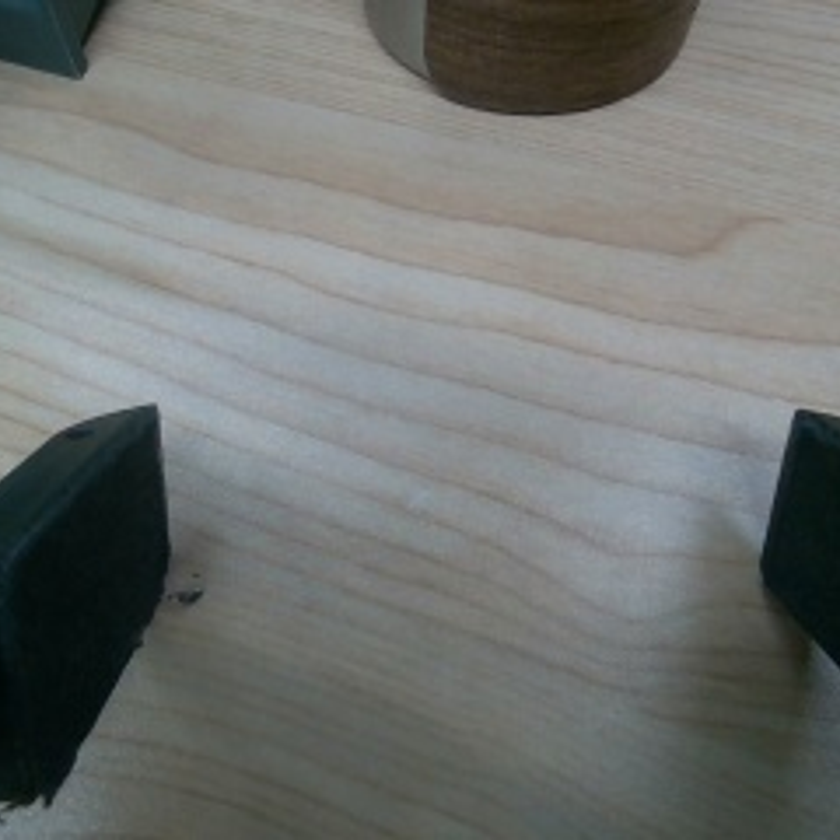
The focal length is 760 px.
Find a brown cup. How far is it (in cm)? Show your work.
Pixel: (519, 57)
Edge pixels: (397, 57), (673, 57)
Apparent size = 673 - 397 = 276 px
True size: about 5.1 cm
Depth = focal length * true size / apparent size = 760 * 5.1 / 276 = 14.0 cm
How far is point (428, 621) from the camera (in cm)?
9.9
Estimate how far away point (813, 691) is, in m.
0.095
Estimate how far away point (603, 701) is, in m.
0.095
